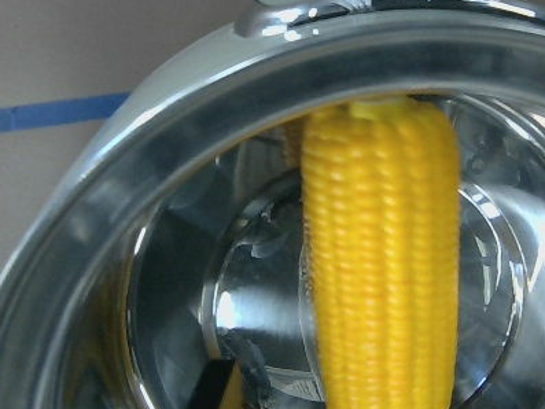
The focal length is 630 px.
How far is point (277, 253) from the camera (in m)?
0.25
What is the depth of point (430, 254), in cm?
19.6
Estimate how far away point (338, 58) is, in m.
0.15
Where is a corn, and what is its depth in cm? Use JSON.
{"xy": [378, 158], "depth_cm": 18.4}
